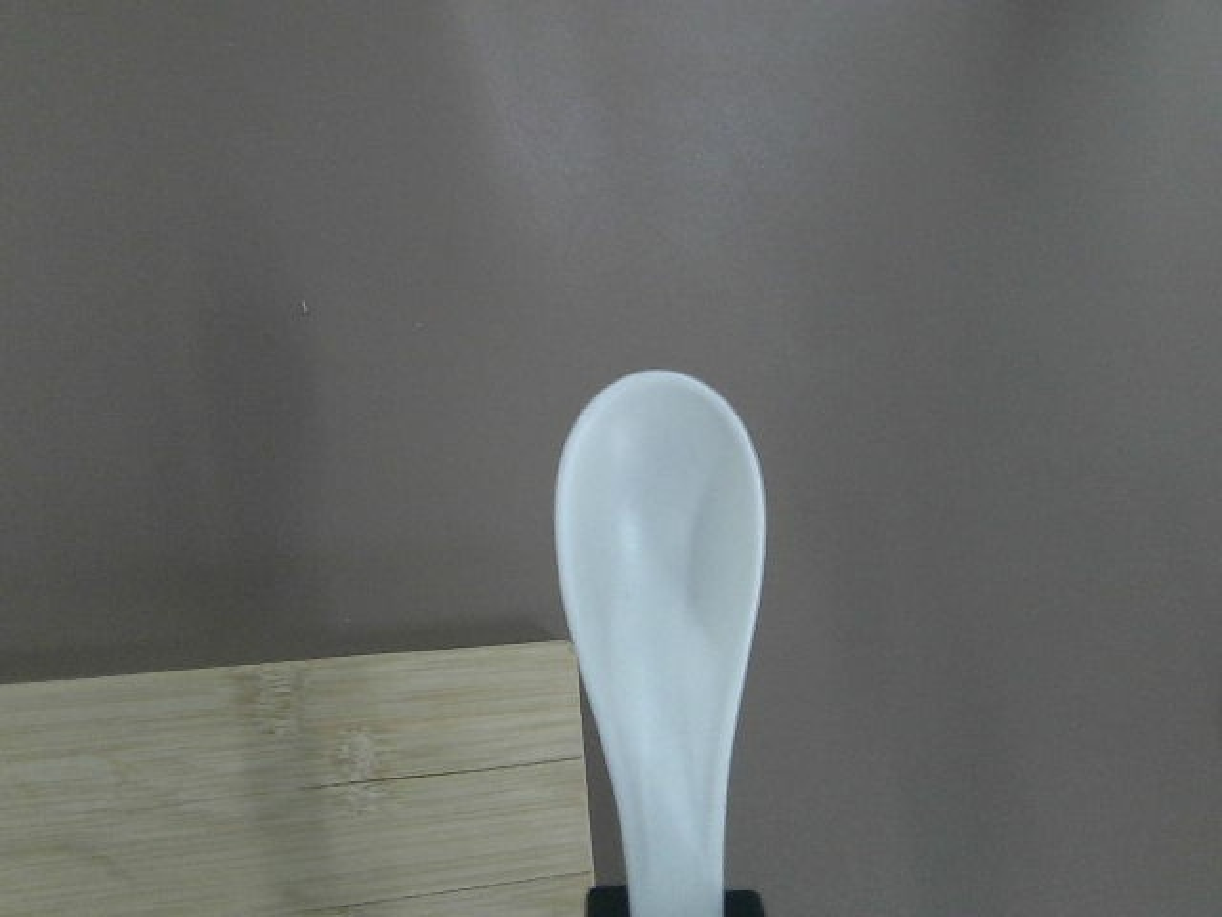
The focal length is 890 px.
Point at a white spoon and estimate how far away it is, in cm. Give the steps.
Location: (659, 488)
Endpoints: (575, 643), (749, 643)
Span in pixels = 749 - 575 = 174 px
Actual span ≈ 3.1 cm
Distance = focal length · actual span / span in pixels = 890 · 3.1 / 174 = 15.9 cm
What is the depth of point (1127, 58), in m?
0.386
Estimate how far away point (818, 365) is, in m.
0.317
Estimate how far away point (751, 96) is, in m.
0.336
